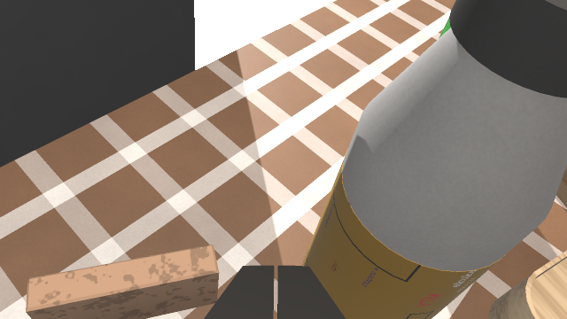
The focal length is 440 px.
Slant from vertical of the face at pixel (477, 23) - 0 degrees
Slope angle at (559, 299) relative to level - 0 degrees
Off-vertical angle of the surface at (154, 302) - 0 degrees
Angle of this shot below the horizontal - 50 degrees
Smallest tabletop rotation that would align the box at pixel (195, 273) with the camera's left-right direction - 16 degrees
